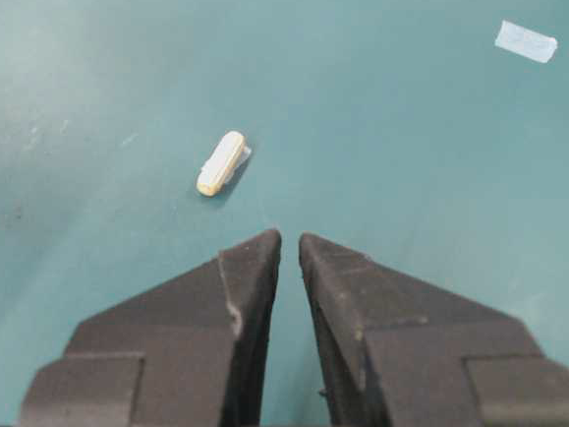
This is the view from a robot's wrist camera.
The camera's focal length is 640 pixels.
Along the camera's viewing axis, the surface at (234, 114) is 22.2 centimetres out.
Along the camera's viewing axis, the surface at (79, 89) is 21.5 centimetres out.
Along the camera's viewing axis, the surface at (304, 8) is 25.1 centimetres out.
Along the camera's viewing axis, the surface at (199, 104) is 22.1 centimetres out.
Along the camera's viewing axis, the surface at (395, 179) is 22.1 centimetres out.
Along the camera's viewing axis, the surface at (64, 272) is 18.6 centimetres out.
